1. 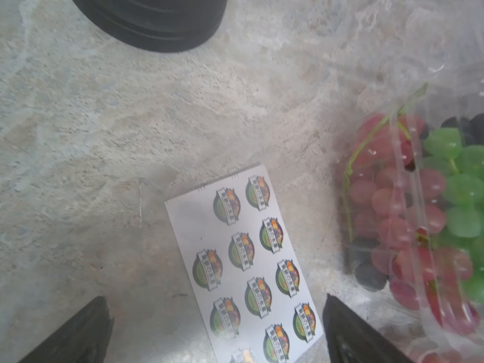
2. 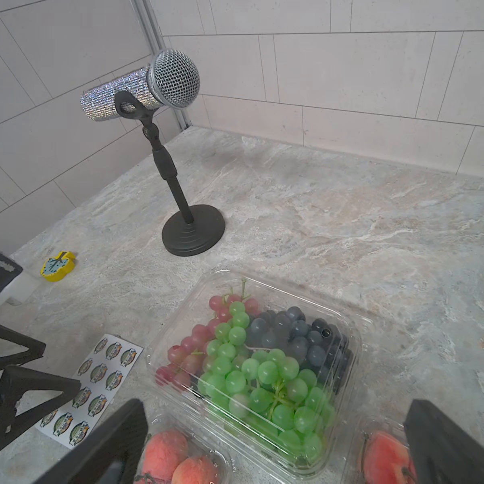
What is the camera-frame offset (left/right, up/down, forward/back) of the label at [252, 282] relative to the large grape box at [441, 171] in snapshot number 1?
5 inches left, then 3 inches down, then 0 inches back

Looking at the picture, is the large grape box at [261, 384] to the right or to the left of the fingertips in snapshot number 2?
left

